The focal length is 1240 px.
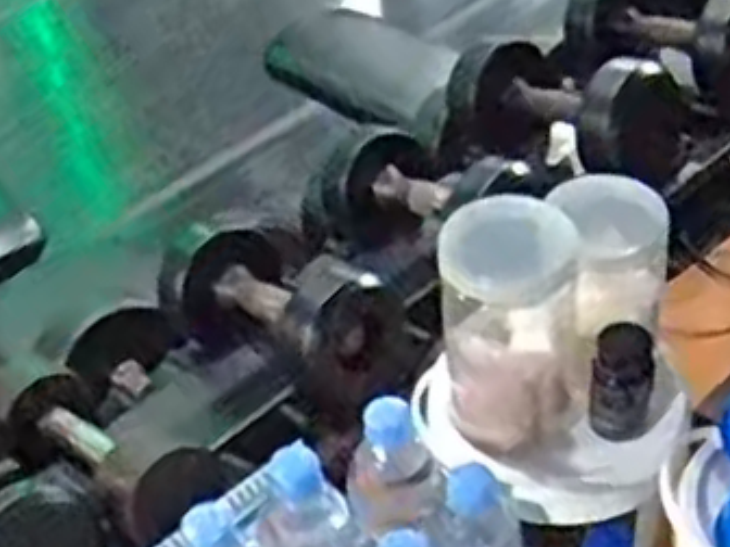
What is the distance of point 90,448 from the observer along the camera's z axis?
3.563ft

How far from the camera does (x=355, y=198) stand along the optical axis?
1.38 meters

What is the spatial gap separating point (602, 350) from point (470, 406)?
0.10 meters

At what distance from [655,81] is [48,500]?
2.828 ft

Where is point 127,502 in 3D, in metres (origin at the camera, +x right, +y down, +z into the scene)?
(-0.185, 0.180, 0.996)

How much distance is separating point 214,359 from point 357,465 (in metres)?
0.42

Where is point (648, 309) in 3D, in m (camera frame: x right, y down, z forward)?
(0.216, 0.027, 0.928)

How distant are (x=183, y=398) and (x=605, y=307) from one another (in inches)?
30.54

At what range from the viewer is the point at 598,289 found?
0.89 meters

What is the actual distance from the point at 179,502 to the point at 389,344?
23.9cm

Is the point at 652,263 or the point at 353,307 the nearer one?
the point at 652,263

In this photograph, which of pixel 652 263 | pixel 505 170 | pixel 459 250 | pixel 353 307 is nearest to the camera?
pixel 459 250

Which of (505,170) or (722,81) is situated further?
(722,81)

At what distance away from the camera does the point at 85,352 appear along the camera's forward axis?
1.61 meters

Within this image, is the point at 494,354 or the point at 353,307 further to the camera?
the point at 353,307

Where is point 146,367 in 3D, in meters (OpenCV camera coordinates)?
(-0.272, 0.120, 1.599)

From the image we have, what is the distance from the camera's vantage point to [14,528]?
955mm

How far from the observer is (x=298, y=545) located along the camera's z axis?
866 mm

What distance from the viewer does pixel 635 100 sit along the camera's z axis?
55.57 inches

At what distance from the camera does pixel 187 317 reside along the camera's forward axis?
50.21 inches

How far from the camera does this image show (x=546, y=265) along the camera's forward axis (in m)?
0.83

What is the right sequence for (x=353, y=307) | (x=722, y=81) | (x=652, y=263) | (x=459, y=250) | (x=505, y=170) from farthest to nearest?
(x=722, y=81) → (x=505, y=170) → (x=353, y=307) → (x=652, y=263) → (x=459, y=250)

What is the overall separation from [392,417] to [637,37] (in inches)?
35.56
